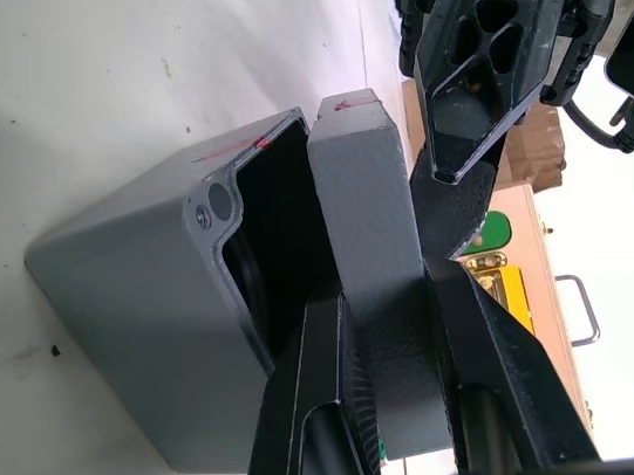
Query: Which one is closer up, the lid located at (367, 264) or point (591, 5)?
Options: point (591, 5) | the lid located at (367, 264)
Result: the lid located at (367, 264)
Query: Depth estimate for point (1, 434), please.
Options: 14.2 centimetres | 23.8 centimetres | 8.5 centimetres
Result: 8.5 centimetres
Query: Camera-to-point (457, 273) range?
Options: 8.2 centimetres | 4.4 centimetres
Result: 8.2 centimetres
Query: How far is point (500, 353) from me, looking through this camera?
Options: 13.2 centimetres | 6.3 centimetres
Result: 6.3 centimetres
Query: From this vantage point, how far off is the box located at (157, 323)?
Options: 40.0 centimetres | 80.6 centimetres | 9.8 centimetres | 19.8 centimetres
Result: 9.8 centimetres
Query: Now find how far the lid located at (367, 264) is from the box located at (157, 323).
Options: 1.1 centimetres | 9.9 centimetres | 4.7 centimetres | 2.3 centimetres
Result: 4.7 centimetres
